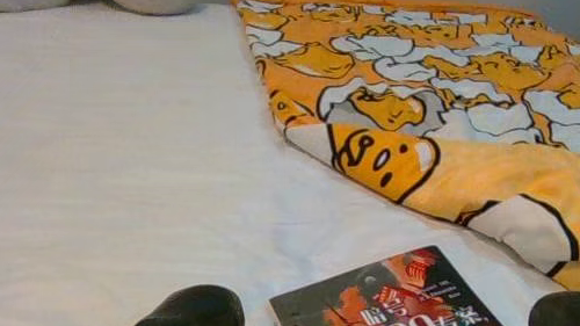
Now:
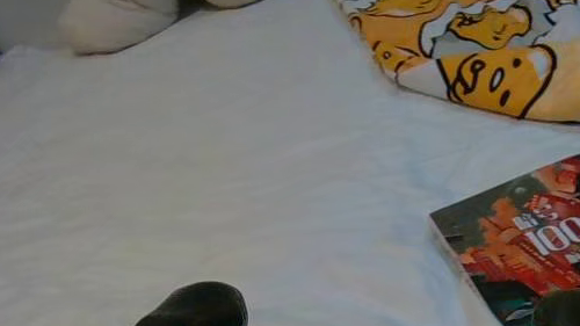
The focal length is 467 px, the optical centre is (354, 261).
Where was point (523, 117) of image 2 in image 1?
[400, 203]
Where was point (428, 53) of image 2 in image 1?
[323, 116]
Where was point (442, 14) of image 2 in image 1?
[346, 84]
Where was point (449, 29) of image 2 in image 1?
[349, 99]
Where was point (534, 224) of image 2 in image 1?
[382, 320]
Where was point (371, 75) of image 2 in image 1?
[261, 122]
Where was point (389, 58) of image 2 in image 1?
[282, 109]
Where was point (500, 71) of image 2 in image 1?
[386, 152]
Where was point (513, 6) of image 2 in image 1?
[412, 96]
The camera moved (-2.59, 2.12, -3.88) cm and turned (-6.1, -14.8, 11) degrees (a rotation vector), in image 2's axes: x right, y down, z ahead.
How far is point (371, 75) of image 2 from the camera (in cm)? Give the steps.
Same point in image 1: (261, 122)
Lens distortion: small
Corrected for the turn = (261, 122) rotated by (6.1, 14.8, -11) degrees = (351, 80)
Parallax in x = 351 - 371 = -20 px
Pixels from centre = 351 - 354 = -3 px
Depth = (focal length * move right - pixels from centre * move ahead) / parallax = (467 * (-2.59) - (-3) * (-3.88)) / (-20) = (-1209.53 - 11.64) / (-20) = -1221.17 / (-20) = 61.1 cm
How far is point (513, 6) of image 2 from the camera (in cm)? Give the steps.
Same point in image 1: (412, 96)
Lens distortion: small
Corrected for the turn = (412, 96) rotated by (6.1, 14.8, -11) degrees = (504, 4)
Parallax in x = 504 - 513 = -9 px, too small to triangulate
Depth ~ 63.1 cm
